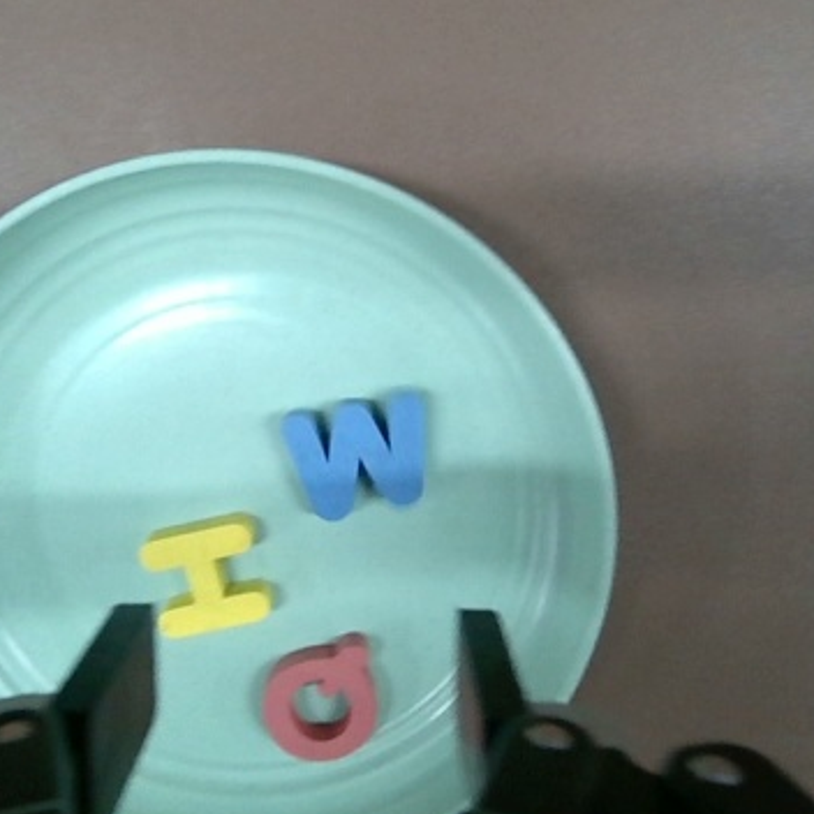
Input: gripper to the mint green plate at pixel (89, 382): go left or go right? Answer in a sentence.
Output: The mint green plate at pixel (89, 382) lies to the gripper's left.
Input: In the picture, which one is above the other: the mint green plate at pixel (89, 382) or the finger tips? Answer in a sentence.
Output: In the picture, the mint green plate at pixel (89, 382) is above the finger tips.
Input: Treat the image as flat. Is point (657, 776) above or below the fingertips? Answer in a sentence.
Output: Point (657, 776) appears below the fingertips in the image.
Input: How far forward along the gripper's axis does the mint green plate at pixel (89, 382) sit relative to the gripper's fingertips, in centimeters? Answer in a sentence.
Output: The fingertips would come level with the mint green plate at pixel (89, 382) after a forward move of 8.7 cm.
